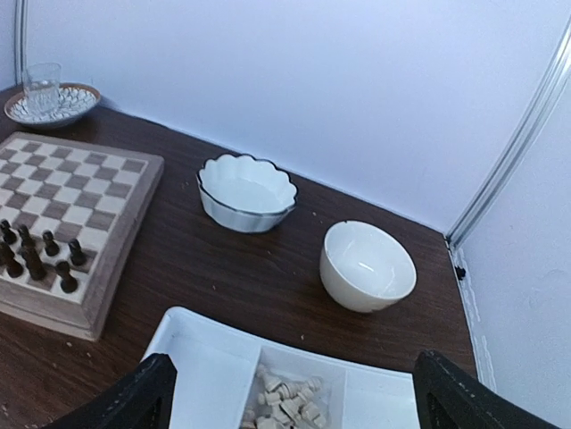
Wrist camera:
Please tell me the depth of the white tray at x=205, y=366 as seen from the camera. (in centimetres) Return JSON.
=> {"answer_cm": 23.7}
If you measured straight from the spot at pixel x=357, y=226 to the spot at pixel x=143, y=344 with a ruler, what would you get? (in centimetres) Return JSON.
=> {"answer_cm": 27.3}
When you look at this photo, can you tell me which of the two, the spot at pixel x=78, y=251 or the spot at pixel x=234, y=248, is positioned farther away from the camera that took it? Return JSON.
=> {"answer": "spot at pixel x=234, y=248"}
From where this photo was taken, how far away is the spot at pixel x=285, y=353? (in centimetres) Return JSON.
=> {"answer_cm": 23.7}
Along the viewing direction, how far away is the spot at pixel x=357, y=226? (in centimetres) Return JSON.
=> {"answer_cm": 36.7}
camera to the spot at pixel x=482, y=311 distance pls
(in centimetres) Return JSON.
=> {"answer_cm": 43.5}
